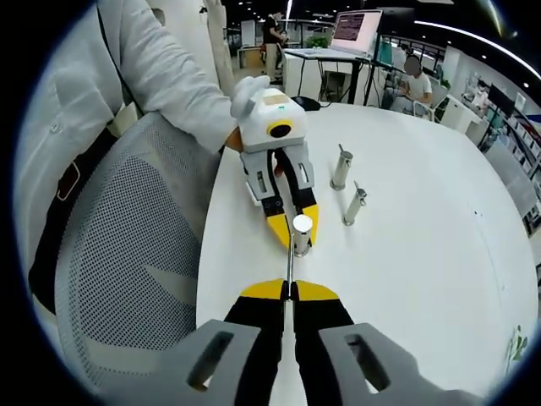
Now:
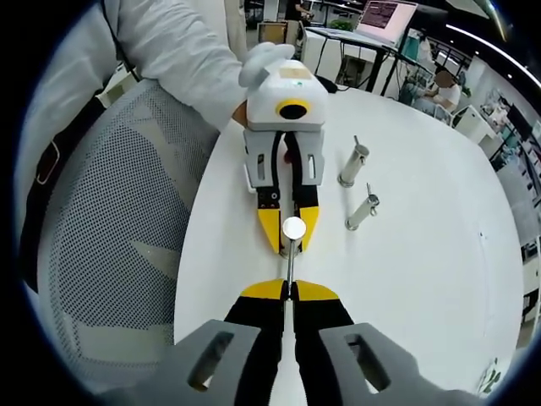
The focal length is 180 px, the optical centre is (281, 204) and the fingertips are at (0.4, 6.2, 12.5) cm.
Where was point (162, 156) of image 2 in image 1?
[170, 185]
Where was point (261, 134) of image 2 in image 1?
[256, 154]
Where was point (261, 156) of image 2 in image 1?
[260, 172]
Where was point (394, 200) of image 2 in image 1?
[384, 195]
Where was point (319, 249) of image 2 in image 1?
[322, 248]
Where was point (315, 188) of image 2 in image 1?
[311, 190]
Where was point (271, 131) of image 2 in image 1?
[264, 150]
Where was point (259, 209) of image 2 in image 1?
[268, 217]
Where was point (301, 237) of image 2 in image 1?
[309, 229]
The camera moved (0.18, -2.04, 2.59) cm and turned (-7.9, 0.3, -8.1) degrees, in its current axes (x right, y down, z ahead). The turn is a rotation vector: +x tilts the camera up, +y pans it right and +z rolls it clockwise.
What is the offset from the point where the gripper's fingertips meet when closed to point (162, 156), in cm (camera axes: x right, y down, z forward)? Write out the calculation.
In image 1: (170, 185)
Lens distortion: too large to triangulate
Depth ≈ 20.7 cm
Right of the camera ≈ -16.7 cm
Down from the camera ≈ -6.7 cm
Offset = (right, down, depth) - fingertips = (-16.7, -6.7, 20.7) - (0.4, 6.2, 12.5) = (-17.1, -12.9, 8.2) cm
Is that point where the fingertips would close? no
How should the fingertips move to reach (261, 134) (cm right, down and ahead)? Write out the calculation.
In image 1: (256, 154)
Lens distortion: too large to triangulate
Depth ≈ 17.0 cm
Right of the camera ≈ -1.9 cm
Down from the camera ≈ -7.1 cm
Offset = (right, down, depth) - fingertips = (-1.9, -7.1, 17.0) - (0.4, 6.2, 12.5) = (-2.3, -13.3, 4.5) cm
Is that point where the fingertips would close? no
